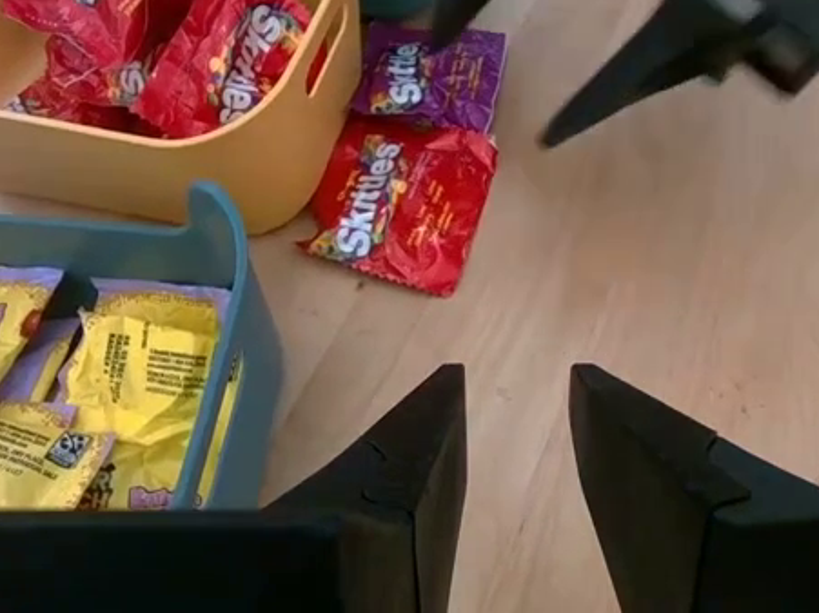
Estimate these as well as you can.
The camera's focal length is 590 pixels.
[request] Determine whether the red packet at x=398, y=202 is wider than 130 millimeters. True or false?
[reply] False
